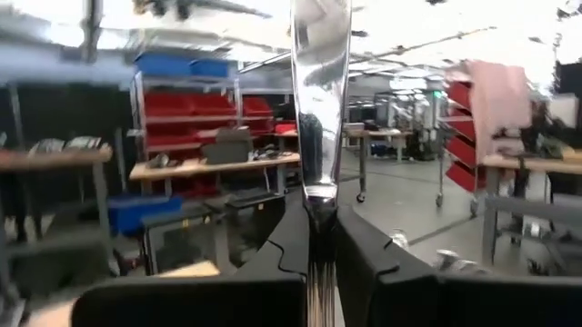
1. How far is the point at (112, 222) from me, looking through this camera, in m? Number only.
2.241
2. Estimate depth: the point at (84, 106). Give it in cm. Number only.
371.0
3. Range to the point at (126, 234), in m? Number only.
2.230
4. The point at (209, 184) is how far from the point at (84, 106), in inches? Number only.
76.9
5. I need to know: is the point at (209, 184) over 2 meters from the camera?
yes
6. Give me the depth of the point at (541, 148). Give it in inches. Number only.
84.4
